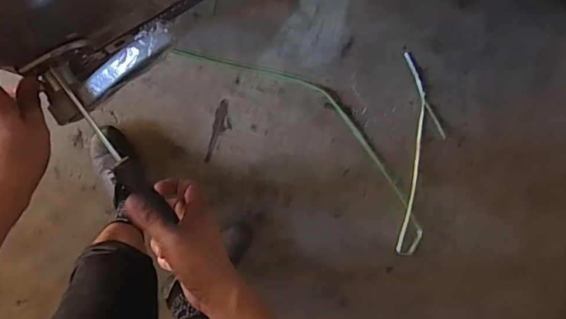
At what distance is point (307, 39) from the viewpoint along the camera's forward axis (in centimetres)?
133.5

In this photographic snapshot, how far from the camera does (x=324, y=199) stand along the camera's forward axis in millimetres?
1387

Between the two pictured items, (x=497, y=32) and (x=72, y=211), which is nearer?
(x=72, y=211)

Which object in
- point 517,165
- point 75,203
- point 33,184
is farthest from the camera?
point 517,165

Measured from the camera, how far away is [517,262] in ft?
4.773

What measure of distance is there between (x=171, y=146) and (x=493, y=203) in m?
1.023

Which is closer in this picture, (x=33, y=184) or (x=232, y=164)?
(x=33, y=184)

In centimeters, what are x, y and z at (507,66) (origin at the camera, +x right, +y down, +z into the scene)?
(71.5, -29.7, 147.7)

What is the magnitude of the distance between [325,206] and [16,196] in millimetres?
1047

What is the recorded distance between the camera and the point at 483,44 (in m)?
1.424

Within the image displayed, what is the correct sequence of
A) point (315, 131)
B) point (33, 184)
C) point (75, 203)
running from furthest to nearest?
point (315, 131) → point (75, 203) → point (33, 184)

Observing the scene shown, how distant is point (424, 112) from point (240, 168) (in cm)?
59.0

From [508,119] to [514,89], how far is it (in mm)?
99

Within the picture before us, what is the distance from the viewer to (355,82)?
1.376 meters

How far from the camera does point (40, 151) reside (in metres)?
0.445

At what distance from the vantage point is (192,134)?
1.293 m

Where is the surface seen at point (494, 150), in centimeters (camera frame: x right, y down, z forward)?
(68.5, -3.1, 149.8)

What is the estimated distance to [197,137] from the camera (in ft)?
4.255

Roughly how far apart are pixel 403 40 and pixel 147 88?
2.519ft

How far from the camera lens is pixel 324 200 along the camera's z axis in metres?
1.387

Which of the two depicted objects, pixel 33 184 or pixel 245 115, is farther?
pixel 245 115

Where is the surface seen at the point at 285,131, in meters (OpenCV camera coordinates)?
(0.005, -0.081, 1.345)

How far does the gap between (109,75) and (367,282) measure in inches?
45.97
